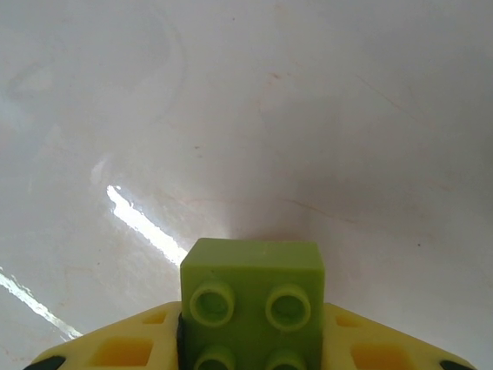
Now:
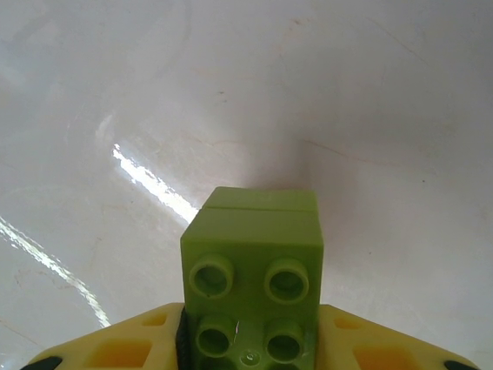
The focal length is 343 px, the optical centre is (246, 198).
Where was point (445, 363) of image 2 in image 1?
on the gripper
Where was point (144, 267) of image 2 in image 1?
hidden
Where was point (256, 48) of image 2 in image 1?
[233, 102]
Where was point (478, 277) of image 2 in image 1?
[487, 355]
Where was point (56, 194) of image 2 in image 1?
[16, 253]
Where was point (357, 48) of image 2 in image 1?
[340, 103]
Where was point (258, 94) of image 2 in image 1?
[236, 149]
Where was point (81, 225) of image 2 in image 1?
[41, 288]
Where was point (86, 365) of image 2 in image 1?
on the gripper
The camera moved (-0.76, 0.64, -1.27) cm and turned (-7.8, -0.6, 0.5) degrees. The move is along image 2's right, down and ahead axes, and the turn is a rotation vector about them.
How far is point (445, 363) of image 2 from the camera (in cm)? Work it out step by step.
Match in image 1: it moves with the camera, so can't triangulate
Depth by eye ≈ 6.2 cm
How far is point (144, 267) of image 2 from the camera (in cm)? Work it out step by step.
Match in image 1: hidden, so can't triangulate
Depth by eye ≈ 17.2 cm
